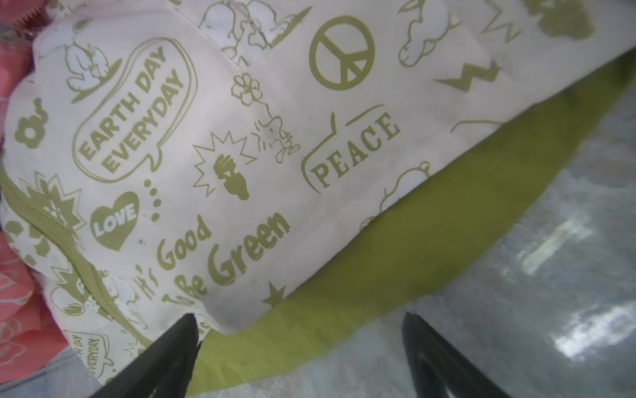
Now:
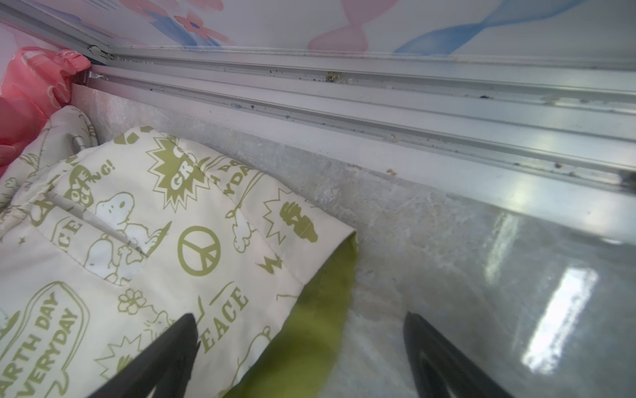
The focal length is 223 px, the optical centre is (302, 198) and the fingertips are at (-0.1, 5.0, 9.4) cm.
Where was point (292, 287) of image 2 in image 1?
[502, 109]
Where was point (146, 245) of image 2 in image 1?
[272, 33]
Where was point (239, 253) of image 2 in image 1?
[404, 68]
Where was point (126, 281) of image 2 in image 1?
[244, 63]
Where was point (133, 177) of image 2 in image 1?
out of view
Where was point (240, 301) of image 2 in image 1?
[388, 130]
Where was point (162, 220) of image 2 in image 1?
[298, 6]
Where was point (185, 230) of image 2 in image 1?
[329, 20]
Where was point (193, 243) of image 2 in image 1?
[334, 44]
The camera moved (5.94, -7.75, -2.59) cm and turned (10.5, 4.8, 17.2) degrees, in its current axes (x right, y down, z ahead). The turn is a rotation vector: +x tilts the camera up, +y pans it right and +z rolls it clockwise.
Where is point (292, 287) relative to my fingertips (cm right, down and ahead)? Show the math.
In image 1: (502, 109)
Lens distortion: small
Without the rotation = (502, 109) rotated by (-10.5, -4.8, -17.2) degrees = (434, 112)
Disparity in y = 112 - 287 = -175 px
Pixels from centre = 112 - 198 = -86 px
Depth = (focal length · move down - pixels from centre · move ahead) / disparity = (223 · (-7.75) - (-86) · (-2.59)) / (-175) = (-1728.25 - 222.74) / (-175) = -1950.99 / (-175) = 11.1 cm
Right of the camera ≈ -0.5 cm
Down from the camera ≈ 4.1 cm
From the fingertips = (right, down, depth) - fingertips = (-0.5, 4.1, 11.1) - (-0.1, 5.0, 9.4) = (-0.4, -0.9, 1.7) cm
Would the fingertips close on that exact spot? no
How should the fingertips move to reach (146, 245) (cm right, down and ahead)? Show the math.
In image 1: (272, 33)
Lens distortion: small
Without the rotation = (272, 33) rotated by (-10.5, -4.8, -17.2) degrees = (219, 103)
Disparity in y = 103 - 245 = -142 px
Pixels from centre = 103 - 198 = -95 px
Depth = (focal length · move down - pixels from centre · move ahead) / disparity = (223 · (-7.75) - (-95) · (-2.59)) / (-142) = (-1728.25 - 246.05) / (-142) = -1974.3 / (-142) = 13.9 cm
Right of the camera ≈ -9.7 cm
Down from the camera ≈ 2.7 cm
From the fingertips = (right, down, depth) - fingertips = (-9.7, 2.7, 13.9) - (-0.1, 5.0, 9.4) = (-9.6, -2.3, 4.5) cm
Would the fingertips close on that exact spot? no
